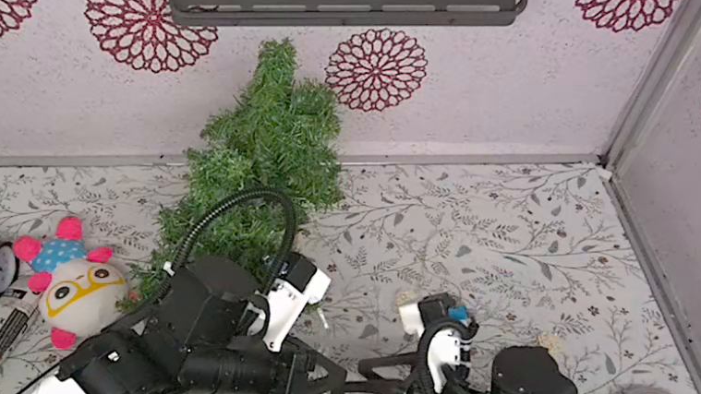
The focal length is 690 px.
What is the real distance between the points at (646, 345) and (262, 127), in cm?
64.5
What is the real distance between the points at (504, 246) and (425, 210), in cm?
14.1
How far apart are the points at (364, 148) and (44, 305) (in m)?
0.635
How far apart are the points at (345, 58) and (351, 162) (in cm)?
21.9
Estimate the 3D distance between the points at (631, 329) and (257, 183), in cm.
60.2
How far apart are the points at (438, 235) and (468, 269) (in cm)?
7.5
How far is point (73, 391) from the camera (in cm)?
51.2
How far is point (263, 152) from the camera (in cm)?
91.4
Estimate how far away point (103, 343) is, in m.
0.546
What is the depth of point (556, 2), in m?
1.051
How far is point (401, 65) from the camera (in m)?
1.146
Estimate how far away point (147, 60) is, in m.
1.127
